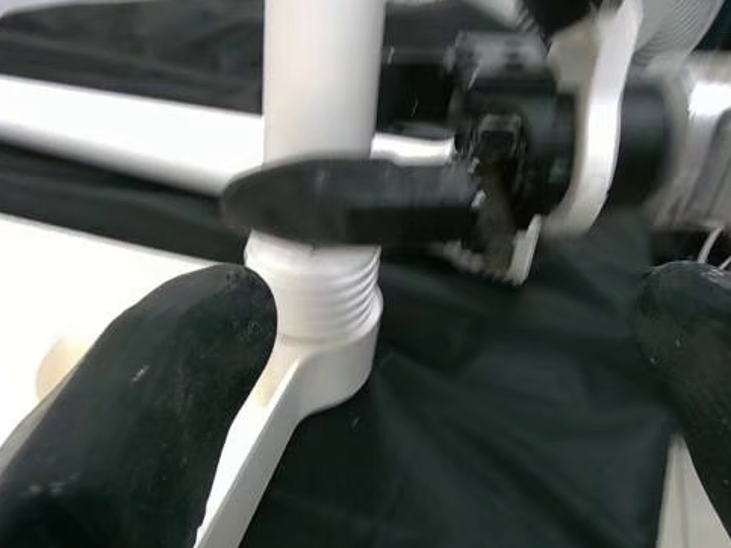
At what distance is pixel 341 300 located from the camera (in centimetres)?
19.9

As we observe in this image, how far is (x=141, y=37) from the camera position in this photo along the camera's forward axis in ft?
1.676

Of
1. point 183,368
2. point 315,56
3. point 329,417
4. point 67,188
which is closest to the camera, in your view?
point 183,368

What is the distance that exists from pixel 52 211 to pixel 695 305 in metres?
0.325

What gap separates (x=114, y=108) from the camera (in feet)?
1.118

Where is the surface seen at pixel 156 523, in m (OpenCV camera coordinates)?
(-0.021, 0.025, 0.064)

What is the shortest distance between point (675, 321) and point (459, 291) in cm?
19.7

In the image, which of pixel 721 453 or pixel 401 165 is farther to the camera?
pixel 401 165

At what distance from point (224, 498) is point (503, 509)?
0.292 ft

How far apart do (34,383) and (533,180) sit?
184 millimetres

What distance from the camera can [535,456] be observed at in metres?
0.216

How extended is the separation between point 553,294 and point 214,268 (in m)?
0.219

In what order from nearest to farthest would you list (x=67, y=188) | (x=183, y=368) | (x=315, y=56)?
(x=183, y=368), (x=315, y=56), (x=67, y=188)

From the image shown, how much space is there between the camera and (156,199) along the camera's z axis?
33.2 centimetres

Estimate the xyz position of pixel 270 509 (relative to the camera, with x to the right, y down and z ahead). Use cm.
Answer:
(-3.0, 7.5, 20.2)

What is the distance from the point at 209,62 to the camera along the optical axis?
48.3 cm

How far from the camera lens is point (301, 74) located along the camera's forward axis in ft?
0.544

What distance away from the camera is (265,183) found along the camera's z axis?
0.539ft

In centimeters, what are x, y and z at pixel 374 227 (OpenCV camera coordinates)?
(0.3, -1.2, 16.0)

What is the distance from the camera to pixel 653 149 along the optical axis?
0.611 feet

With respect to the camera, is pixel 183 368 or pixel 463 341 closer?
pixel 183 368

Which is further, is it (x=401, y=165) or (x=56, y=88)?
(x=56, y=88)

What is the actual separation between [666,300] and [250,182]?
11.2cm
